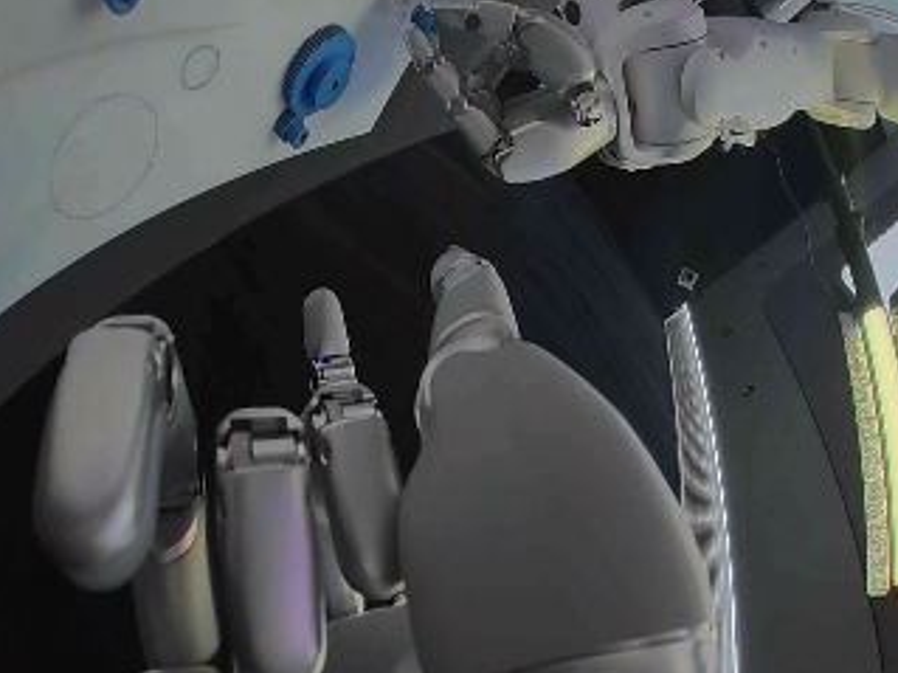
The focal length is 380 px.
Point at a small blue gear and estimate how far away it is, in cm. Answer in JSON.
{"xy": [322, 71], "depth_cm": 22.4}
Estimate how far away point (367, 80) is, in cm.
30.7
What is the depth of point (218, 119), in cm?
19.6
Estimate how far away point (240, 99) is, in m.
0.20
